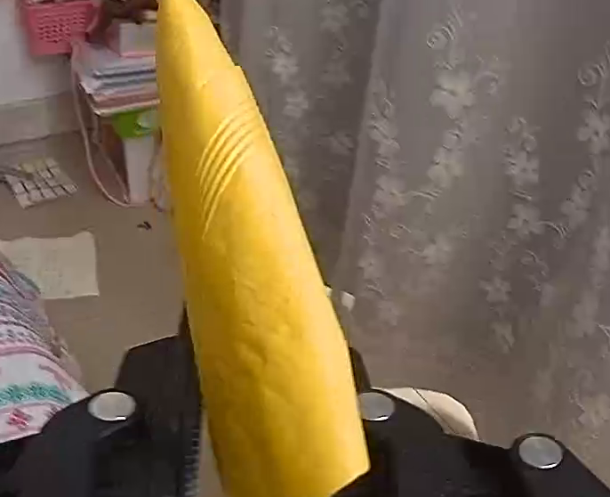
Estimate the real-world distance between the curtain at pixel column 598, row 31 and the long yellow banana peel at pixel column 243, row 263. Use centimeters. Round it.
About 43 cm
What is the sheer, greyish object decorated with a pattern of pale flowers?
It is a curtain.
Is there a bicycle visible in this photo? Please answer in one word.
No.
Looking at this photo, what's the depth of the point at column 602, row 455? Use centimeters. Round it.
About 40 cm
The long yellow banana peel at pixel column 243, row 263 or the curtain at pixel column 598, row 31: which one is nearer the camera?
The long yellow banana peel
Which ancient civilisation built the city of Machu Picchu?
Machu Picchu was built by the Inca civilisation.
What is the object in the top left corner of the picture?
It is a pink plastic basket with holes in its sides.
